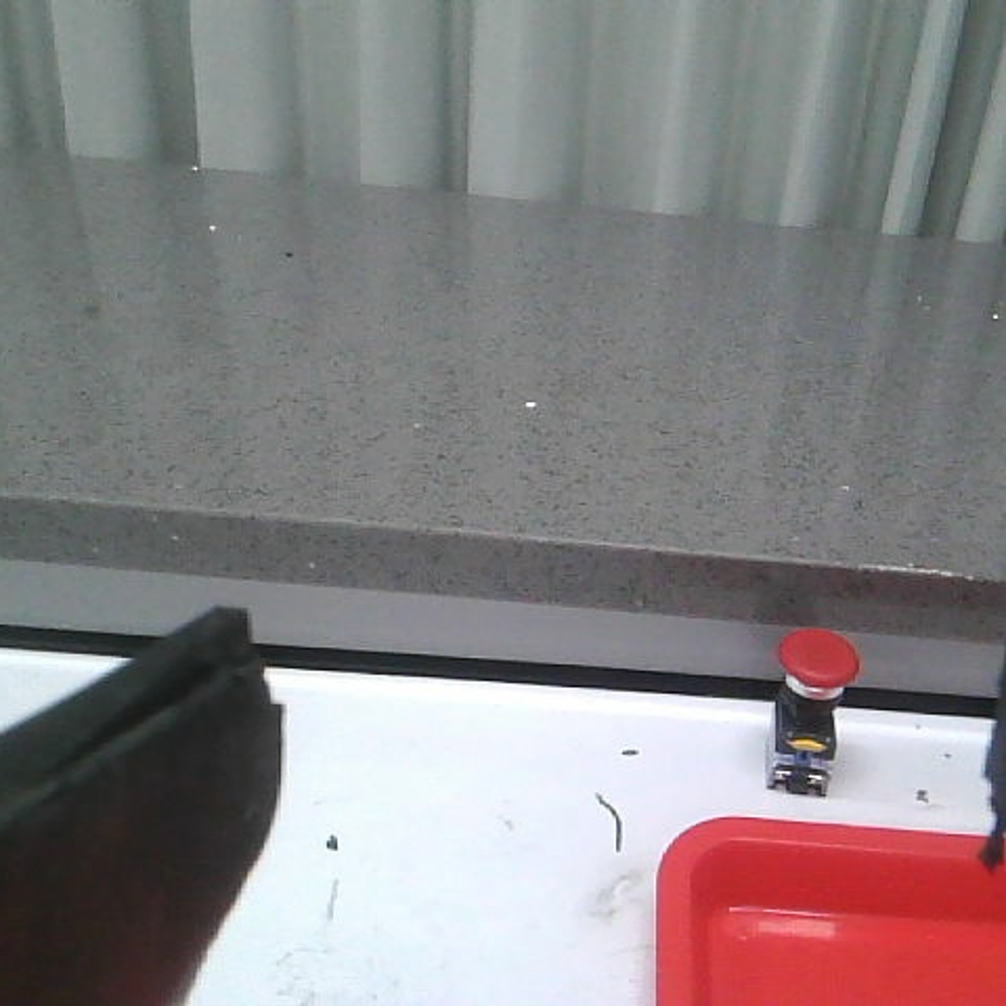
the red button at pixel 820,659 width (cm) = 3.7
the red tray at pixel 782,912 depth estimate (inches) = 17.5
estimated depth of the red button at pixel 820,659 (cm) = 48.4
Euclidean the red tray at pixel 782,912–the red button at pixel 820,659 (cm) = 11.1
